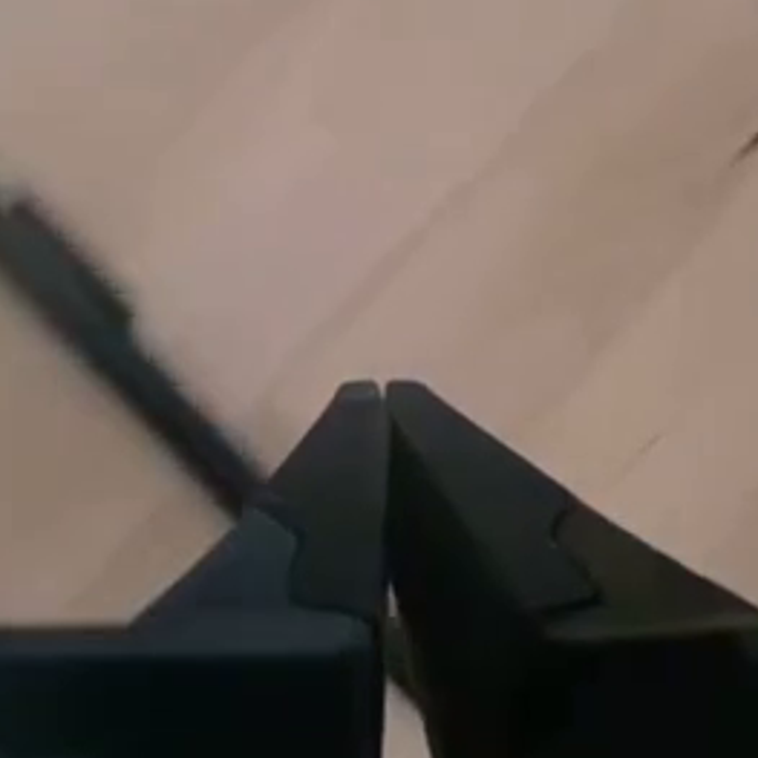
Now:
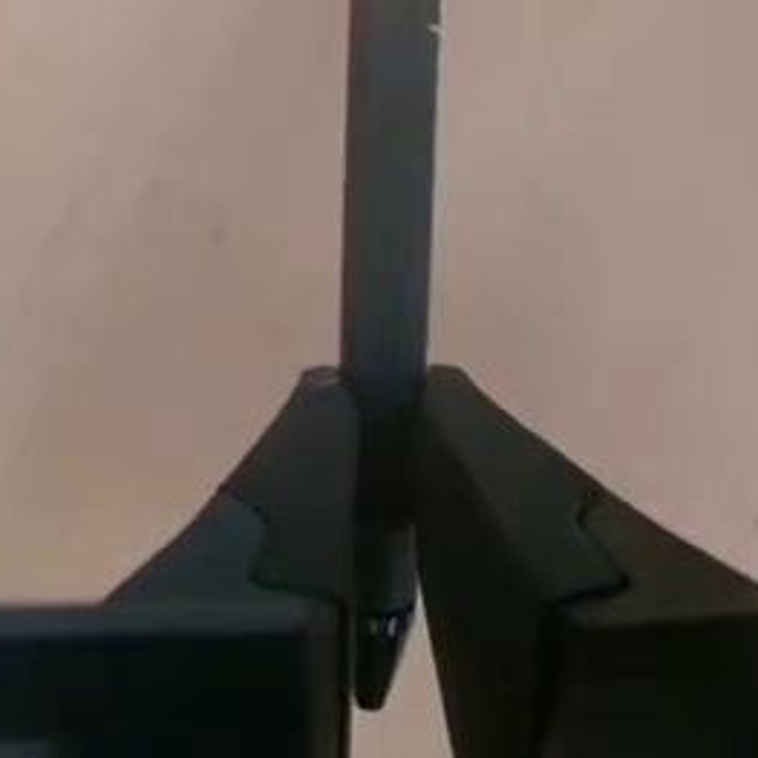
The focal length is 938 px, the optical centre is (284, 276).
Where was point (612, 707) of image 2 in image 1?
on the gripper
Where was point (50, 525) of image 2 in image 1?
out of view
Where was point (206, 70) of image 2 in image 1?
hidden
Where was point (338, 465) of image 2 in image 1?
on the gripper
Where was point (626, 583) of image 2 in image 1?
on the gripper
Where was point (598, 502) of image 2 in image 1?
on the gripper
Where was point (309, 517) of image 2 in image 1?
on the gripper
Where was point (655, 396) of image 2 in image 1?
out of view
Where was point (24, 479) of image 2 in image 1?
out of view
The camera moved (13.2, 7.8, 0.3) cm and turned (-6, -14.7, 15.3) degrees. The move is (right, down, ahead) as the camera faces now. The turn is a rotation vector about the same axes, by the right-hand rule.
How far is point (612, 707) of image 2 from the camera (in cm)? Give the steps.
In image 1: it moves with the camera, so can't triangulate
Depth by eye: about 5.1 cm
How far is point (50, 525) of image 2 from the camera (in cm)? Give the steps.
In image 1: out of view, so can't triangulate
Depth by eye: about 16.4 cm
